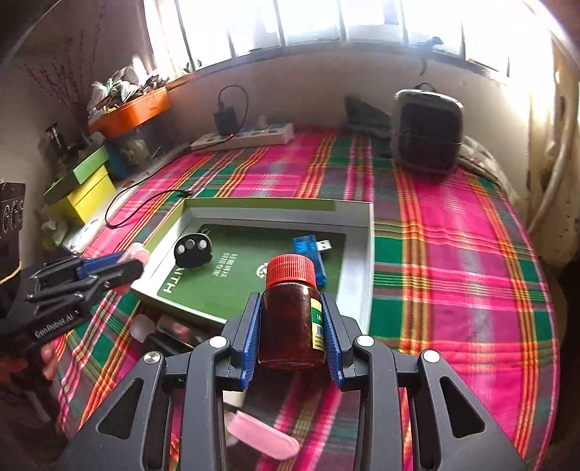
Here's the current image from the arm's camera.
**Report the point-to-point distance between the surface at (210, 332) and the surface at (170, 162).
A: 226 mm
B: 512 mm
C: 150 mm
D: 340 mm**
B

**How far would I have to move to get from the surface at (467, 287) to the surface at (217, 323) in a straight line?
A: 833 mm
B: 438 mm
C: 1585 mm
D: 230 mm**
D

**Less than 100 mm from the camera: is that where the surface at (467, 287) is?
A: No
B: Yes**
A

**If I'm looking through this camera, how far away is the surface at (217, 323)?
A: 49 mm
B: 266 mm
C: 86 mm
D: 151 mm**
D

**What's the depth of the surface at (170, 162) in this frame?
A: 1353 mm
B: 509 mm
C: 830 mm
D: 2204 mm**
B

